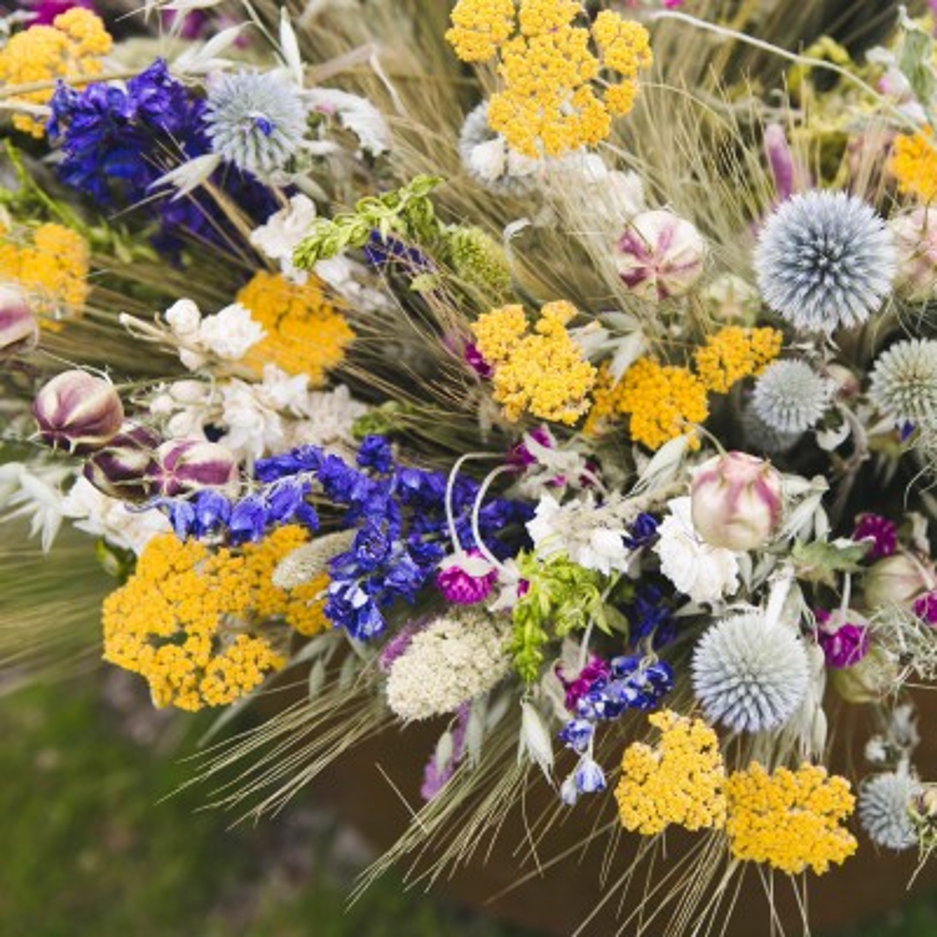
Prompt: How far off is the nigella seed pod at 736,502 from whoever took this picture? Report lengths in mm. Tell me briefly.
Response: That's 523mm.

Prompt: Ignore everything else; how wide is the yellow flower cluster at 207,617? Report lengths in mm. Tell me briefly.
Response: I'd say 66mm.

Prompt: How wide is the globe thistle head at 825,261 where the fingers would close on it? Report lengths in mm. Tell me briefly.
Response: It's about 39mm across.

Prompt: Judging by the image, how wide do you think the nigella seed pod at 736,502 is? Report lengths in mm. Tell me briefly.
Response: Just about 25mm.

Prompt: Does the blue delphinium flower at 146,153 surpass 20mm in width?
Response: Yes

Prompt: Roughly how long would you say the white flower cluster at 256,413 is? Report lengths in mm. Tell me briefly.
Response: close to 61mm

